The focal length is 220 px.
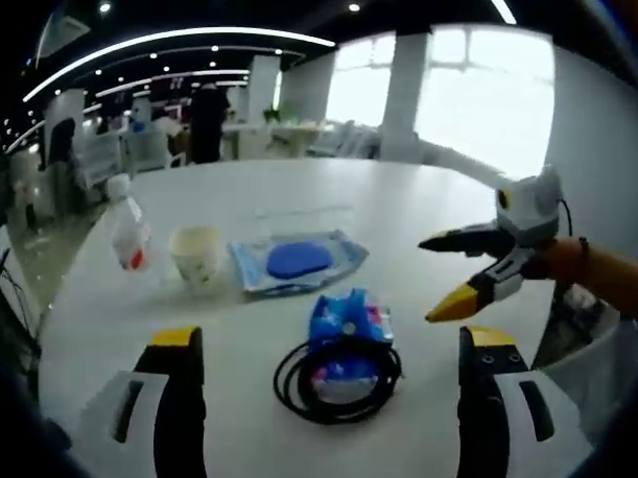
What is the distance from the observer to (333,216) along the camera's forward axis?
20.98 inches

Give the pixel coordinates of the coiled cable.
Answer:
(337, 380)

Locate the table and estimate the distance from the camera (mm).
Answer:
[424,221], 573 mm

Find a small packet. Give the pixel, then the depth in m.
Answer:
(351, 317), 0.253 m

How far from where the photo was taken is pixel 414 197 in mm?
750

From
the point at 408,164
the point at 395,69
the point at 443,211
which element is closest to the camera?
the point at 443,211

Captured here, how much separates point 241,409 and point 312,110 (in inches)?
208.31

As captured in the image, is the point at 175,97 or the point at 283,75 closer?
the point at 175,97

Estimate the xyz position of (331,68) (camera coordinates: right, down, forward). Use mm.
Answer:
(219, -3560, 3632)

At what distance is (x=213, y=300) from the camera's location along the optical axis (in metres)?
0.273

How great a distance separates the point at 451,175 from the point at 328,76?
12.670 feet

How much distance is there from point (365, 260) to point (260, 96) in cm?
561.5

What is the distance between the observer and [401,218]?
570 millimetres

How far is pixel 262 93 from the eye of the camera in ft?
14.684

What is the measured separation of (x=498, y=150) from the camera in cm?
157.4

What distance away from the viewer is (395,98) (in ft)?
8.333

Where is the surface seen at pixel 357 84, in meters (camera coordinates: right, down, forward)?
(0.652, -2.736, 3.184)

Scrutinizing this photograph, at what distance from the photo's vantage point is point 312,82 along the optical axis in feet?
13.947

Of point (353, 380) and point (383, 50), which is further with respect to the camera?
point (383, 50)

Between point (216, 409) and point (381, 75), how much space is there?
3901 mm
